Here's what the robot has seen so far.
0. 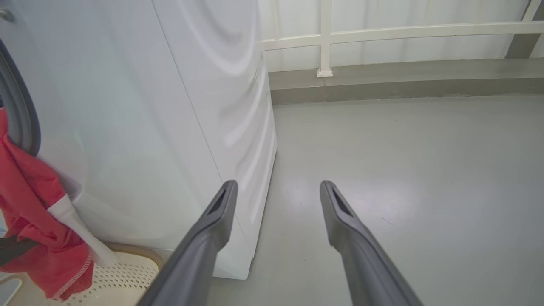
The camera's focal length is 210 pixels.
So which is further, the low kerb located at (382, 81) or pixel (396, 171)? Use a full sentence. Between the low kerb located at (382, 81) and pixel (396, 171), the greater distance from the camera belongs to the low kerb located at (382, 81).
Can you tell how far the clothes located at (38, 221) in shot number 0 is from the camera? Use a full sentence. The picture puts the clothes located at (38, 221) in shot number 0 at a depth of 24.0 cm.
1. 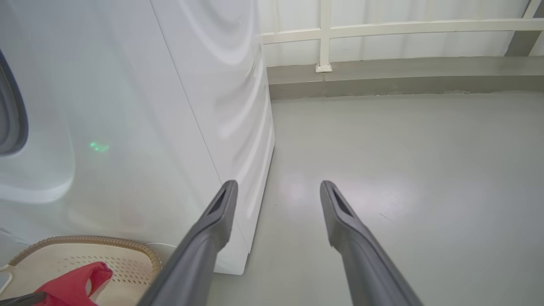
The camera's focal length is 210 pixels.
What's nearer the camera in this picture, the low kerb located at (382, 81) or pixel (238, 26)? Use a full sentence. Checking the low kerb located at (382, 81) against pixel (238, 26), the one with less depth is pixel (238, 26).
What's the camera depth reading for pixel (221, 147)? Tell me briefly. Measured from the camera, pixel (221, 147) is 29.5 cm away.
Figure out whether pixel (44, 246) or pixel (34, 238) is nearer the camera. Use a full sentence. Between pixel (34, 238) and pixel (44, 246), the lens is nearest to pixel (44, 246).
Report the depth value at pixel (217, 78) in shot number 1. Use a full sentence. In camera coordinates, pixel (217, 78) in shot number 1 has a depth of 28.2 cm.
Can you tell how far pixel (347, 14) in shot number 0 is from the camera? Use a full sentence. The z-distance from the camera to pixel (347, 14) in shot number 0 is 89.5 cm.
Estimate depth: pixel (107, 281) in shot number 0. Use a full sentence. Pixel (107, 281) in shot number 0 lies at roughly 41.4 cm from the camera.
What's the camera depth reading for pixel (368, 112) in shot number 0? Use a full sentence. The distance between the lens and pixel (368, 112) in shot number 0 is 82.0 cm.
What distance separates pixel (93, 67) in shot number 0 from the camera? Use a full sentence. Relative to the camera, pixel (93, 67) in shot number 0 sits at a depth of 14.5 cm.
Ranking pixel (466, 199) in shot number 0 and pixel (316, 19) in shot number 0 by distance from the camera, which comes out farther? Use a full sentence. Comparing pixel (316, 19) in shot number 0 and pixel (466, 199) in shot number 0, the more distant object is pixel (316, 19) in shot number 0.
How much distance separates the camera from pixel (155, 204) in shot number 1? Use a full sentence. The distance between the lens and pixel (155, 204) in shot number 1 is 25.7 cm.
